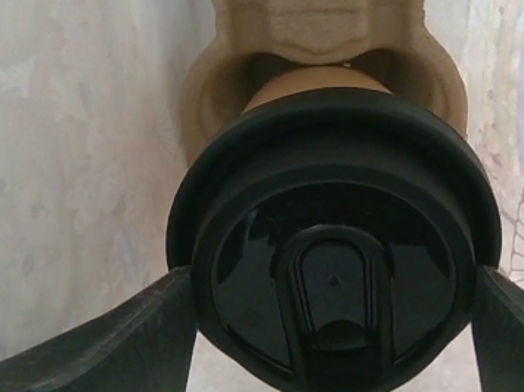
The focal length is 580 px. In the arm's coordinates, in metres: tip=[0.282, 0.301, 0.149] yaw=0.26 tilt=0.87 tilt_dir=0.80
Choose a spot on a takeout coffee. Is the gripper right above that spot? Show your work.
Takeout coffee: pixel (332, 232)
Where the gripper would land: (334, 279)
Error right in the image ~ -0.005 m
Error up in the image ~ 0.018 m
Image right, in the arm's axes = (cos(yaw), sin(yaw)) = (cos(0.26), sin(0.26)) = (0.966, 0.257)
Image up, in the arm's axes = (-sin(yaw), cos(yaw)) = (-0.257, 0.966)
Move = error right * image right + error up * image up = -0.005 * (0.966, 0.257) + 0.018 * (-0.257, 0.966) = (-0.009, 0.016) m
New position = tip + move = (0.282, 0.301) + (-0.009, 0.016) = (0.273, 0.317) m
Distance to move = sqrt((-0.009)**2 + 0.016**2) = 0.018 m
Lined up (within 0.02 m)? 0.018 < 0.02, so yes
